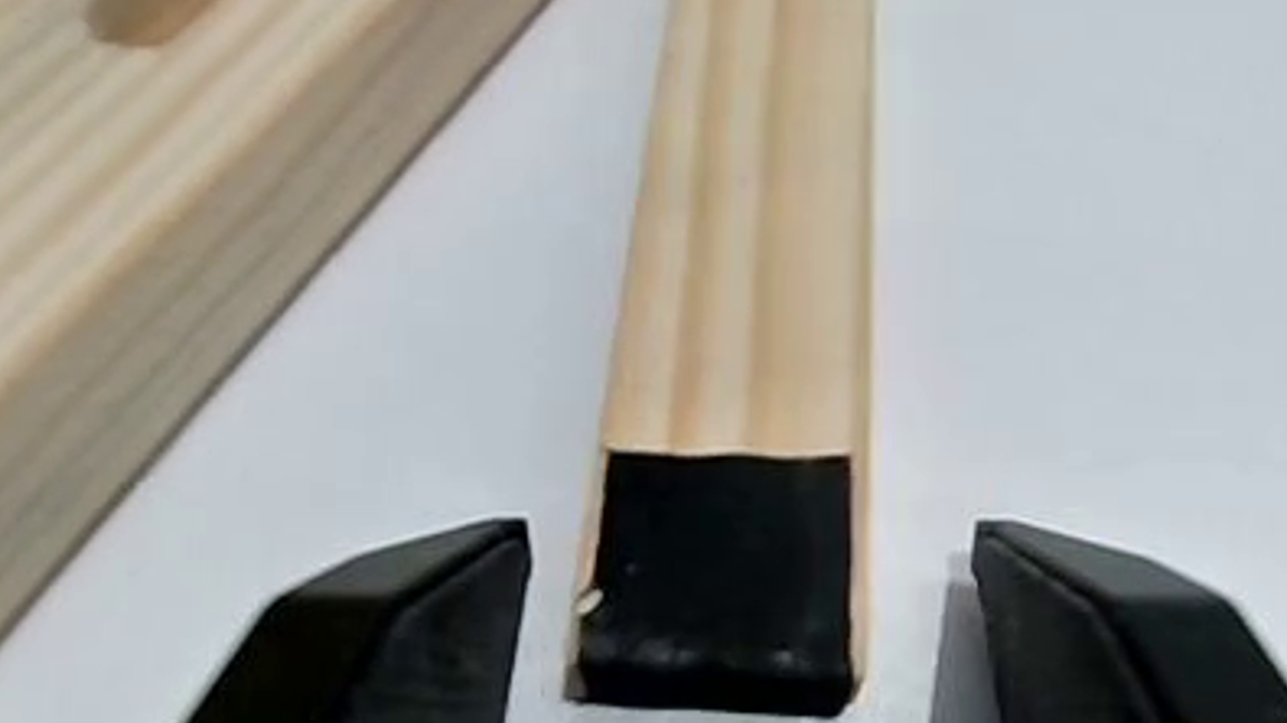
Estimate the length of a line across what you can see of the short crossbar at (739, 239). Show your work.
True size ≈ 2.8 cm
Opposite edges: (633, 230), (870, 252)
Apparent size = √((870 - 633)² + (252 - 230)²) = 238 px
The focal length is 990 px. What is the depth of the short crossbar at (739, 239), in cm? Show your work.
Depth = focal length · true size / apparent size = 990 · 2.8 / 238 = 11.6 cm
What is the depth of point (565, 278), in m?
0.129
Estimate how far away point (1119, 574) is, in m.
0.078
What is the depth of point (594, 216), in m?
0.135
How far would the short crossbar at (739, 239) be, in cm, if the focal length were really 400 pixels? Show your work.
Depth = focal length · true size / apparent size = 400 · 2.8 / 238 = 4.7 cm
